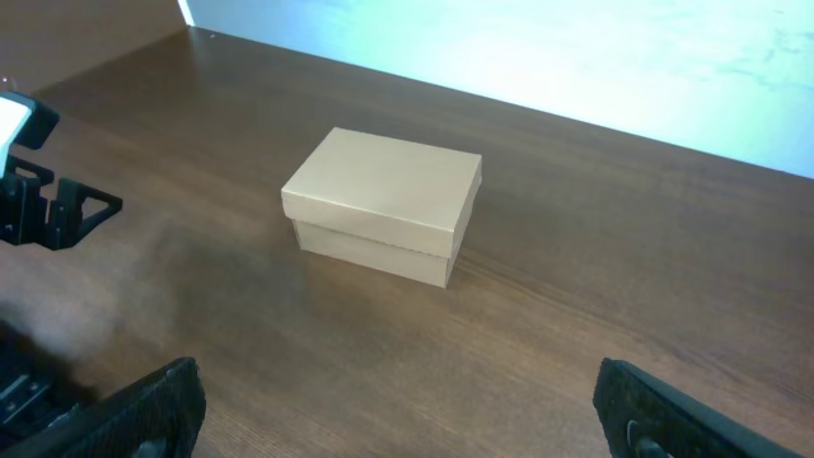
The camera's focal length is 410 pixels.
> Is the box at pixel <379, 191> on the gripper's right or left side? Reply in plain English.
In the photo, the box at pixel <379, 191> is found to the left of the gripper.
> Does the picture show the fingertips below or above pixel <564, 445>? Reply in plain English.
In the picture, the fingertips are above pixel <564, 445>.
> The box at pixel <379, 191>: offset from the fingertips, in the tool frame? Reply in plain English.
Using the gripper's own axes, the move from the fingertips to the box at pixel <379, 191> is 0.029 m to the left, 0.081 m down and 0.356 m forward.
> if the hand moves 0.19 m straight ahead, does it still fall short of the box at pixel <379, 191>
yes
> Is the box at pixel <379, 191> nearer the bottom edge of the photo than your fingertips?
No.
